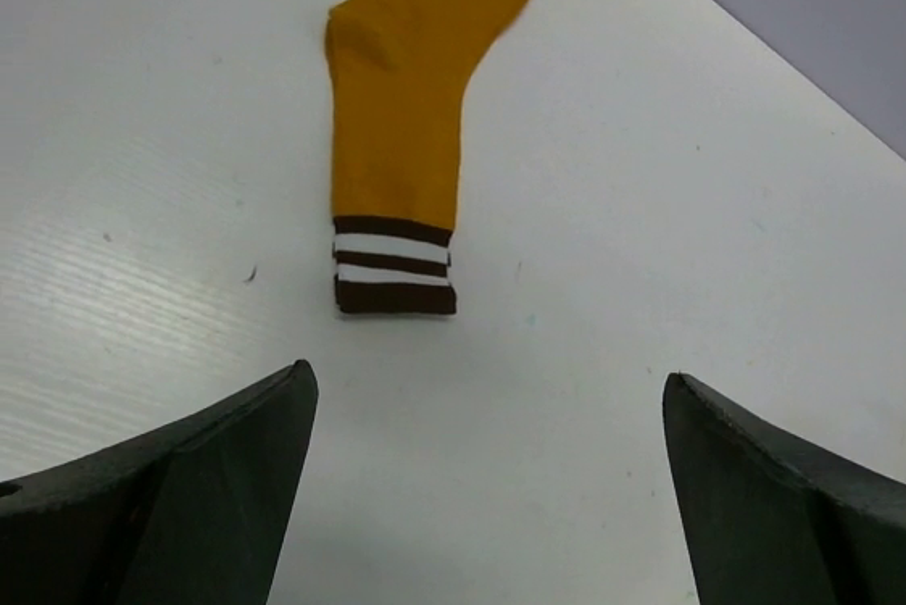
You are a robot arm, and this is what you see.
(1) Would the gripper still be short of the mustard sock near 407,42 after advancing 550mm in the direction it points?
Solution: No.
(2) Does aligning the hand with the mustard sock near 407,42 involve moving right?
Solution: No.
